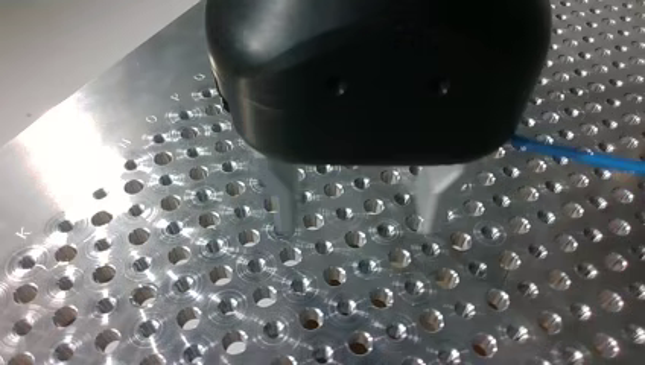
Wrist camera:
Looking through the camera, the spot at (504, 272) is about 0.19 m away.
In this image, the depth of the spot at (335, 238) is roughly 0.20 m.
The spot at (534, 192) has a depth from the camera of 0.22 m.
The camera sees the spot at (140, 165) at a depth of 0.22 m.
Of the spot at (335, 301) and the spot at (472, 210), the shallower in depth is the spot at (335, 301).
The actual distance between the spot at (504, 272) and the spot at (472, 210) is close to 0.03 m.
